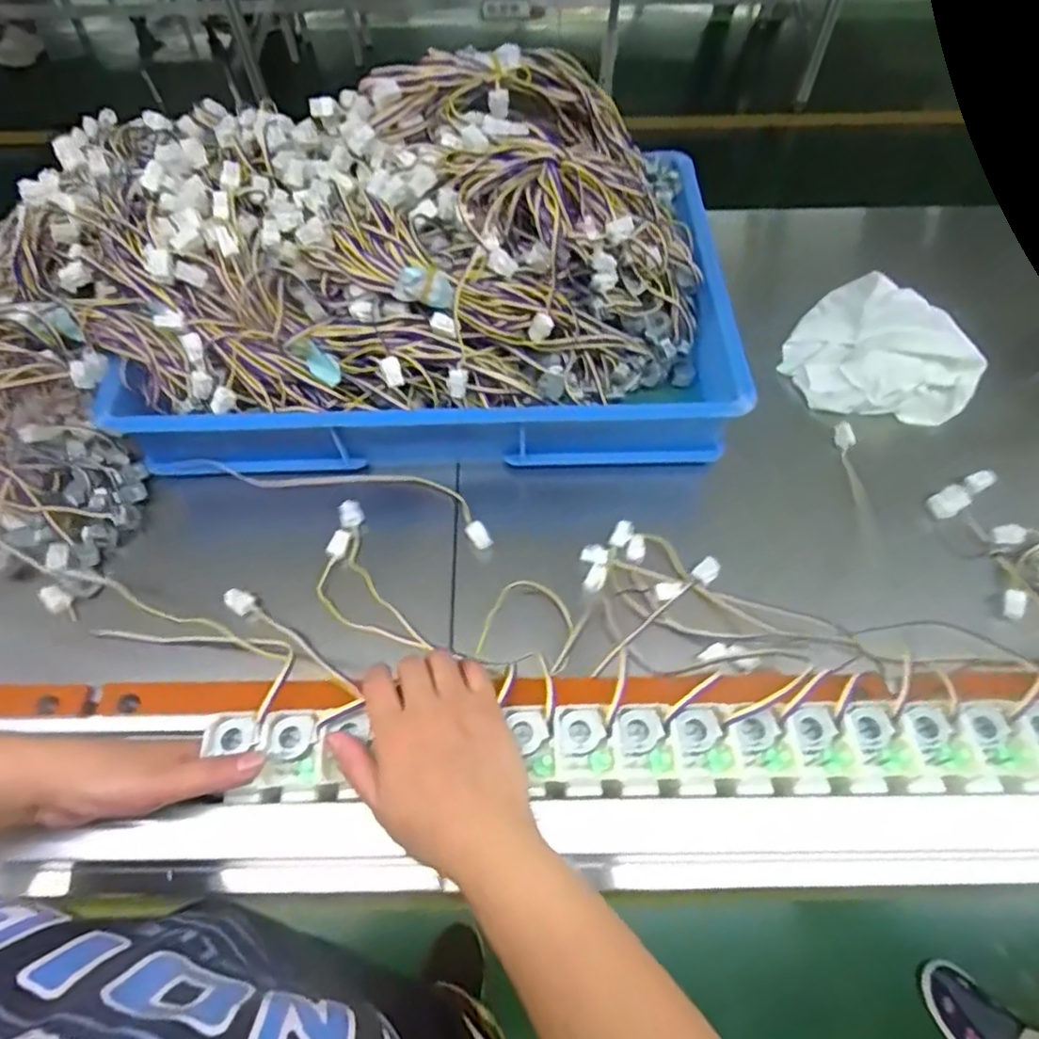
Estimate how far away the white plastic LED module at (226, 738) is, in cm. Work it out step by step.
Opposite edges: (203, 735), (258, 735)
Real span ≈ 3.4 cm
Span in pixels = 258 − 203 = 55 px
Focal length ≈ 640 px
Distance from the camera = focal length × real span / span in pixels = 640 × 3.4 / 55 = 39.6 cm
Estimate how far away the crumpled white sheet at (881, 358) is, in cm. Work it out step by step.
Opposite edges: (809, 309), (962, 411)
Real span ≈ 20.2 cm
Span in pixels = √((962 − 809)² + (411 − 309)²) = 184 px
Distance from the camera = focal length × real span / span in pixels = 640 × 20.2 / 184 = 70.3 cm
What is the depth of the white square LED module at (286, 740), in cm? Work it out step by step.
Opposite edges: (260, 736), (315, 736)
Real span ≈ 3.3 cm
Span in pixels = 315 − 260 = 55 px
Distance from the camera = focal length × real span / span in pixels = 640 × 3.3 / 55 = 38.4 cm
